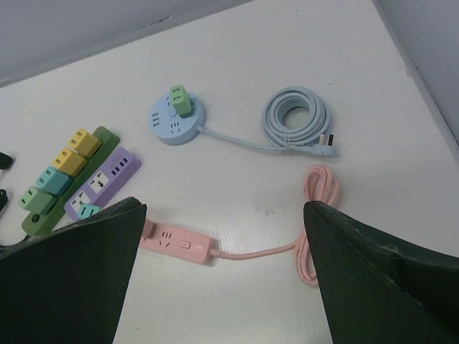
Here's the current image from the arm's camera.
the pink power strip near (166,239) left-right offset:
Left by 94 mm.
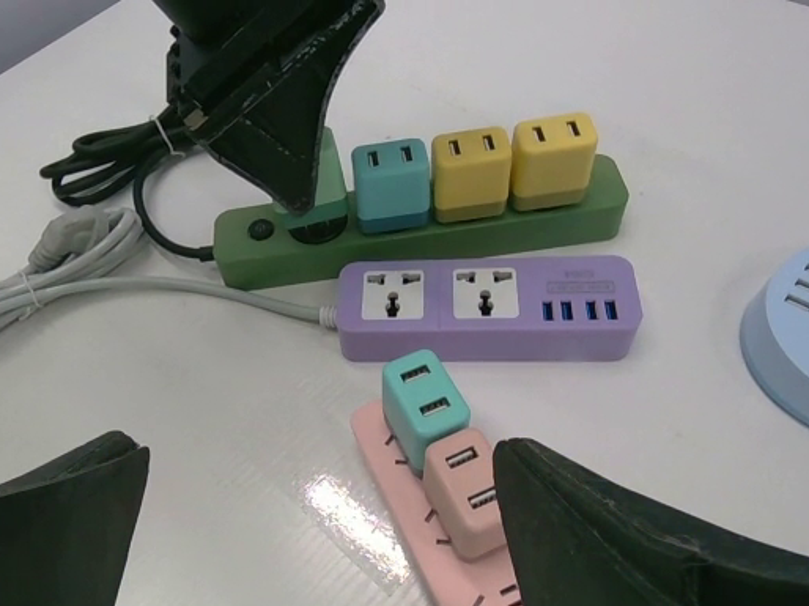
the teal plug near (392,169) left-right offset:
Right by 36 mm.
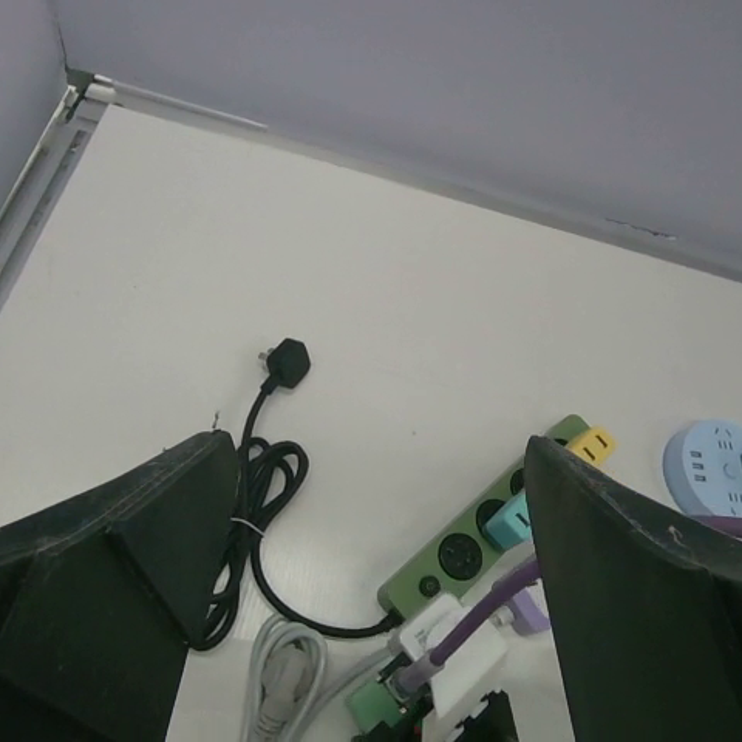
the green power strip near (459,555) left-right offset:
Right by 53 mm.
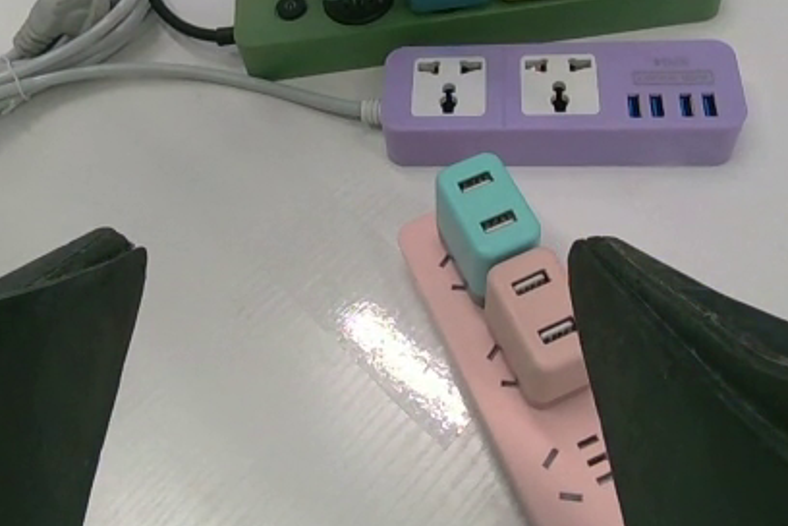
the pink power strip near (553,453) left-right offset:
Right by 67 mm.
